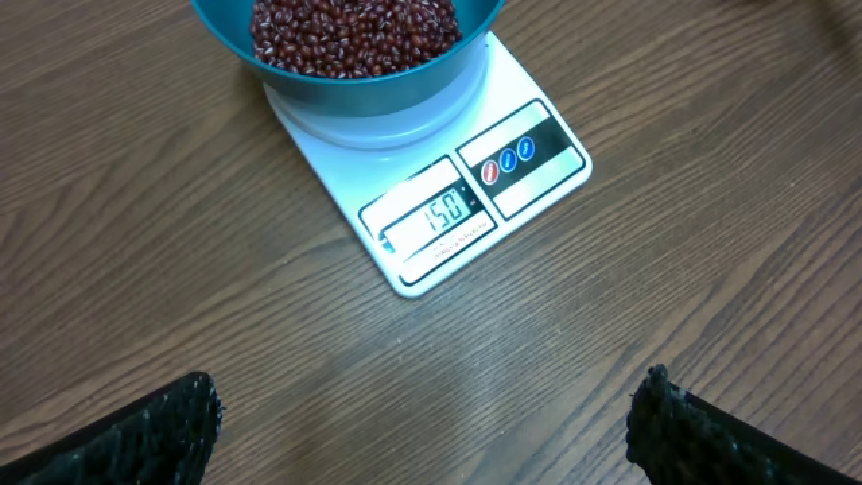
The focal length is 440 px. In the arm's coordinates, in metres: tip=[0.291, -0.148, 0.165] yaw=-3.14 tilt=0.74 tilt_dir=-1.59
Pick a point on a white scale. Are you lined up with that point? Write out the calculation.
White scale: pixel (441, 173)
Going straight down, the gripper lands at: (425, 380)
Gap right in the picture ≈ 0.007 m
Gap up in the picture ≈ 0.123 m
Picture right, in the arm's axes = (cos(yaw), sin(yaw)) = (cos(-3.14), sin(-3.14)) = (-1.000, -0.002)
Picture up, in the arm's axes = (-sin(yaw), cos(yaw)) = (0.002, -1.000)
Move = gap right * picture right + gap up * picture up = 0.007 * (-1.000, -0.002) + 0.123 * (0.002, -1.000) = (-0.007, -0.123) m
New position = tip + move = (0.291, -0.148) + (-0.007, -0.123) = (0.284, -0.271) m
Distance to move = sqrt((-0.007)^2 + (-0.123)^2) = 0.123 m
Lined up (within 0.02 m)? 0.123 >= 0.02, so no
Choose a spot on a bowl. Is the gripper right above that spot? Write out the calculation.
Bowl: pixel (372, 96)
Going straight down, the gripper lands at: (425, 380)
Gap right in the picture ≈ -0.029 m
Gap up in the picture ≈ 0.135 m
Picture right, in the arm's axes = (cos(yaw), sin(yaw)) = (cos(-3.14), sin(-3.14)) = (-1.000, -0.002)
Picture up, in the arm's axes = (-sin(yaw), cos(yaw)) = (0.002, -1.000)
Move = gap right * picture right + gap up * picture up = -0.029 * (-1.000, -0.002) + 0.135 * (0.002, -1.000) = (0.029, -0.135) m
New position = tip + move = (0.291, -0.148) + (0.029, -0.135) = (0.320, -0.283) m
Distance to move = sqrt(0.029^2 + (-0.135)^2) = 0.138 m
Lined up (within 0.02 m)? 0.138 >= 0.02, so no
